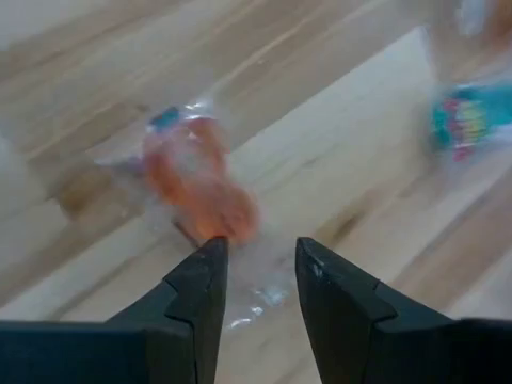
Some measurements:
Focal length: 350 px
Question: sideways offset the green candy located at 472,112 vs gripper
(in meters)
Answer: 0.084 to the right

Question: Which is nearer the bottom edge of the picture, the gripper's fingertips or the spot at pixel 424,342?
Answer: the spot at pixel 424,342

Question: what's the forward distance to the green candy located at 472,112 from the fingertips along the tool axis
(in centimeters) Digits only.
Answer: 4.1

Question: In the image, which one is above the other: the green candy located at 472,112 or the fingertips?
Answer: the green candy located at 472,112

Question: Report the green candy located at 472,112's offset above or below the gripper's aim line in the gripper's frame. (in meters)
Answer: 0.040 up

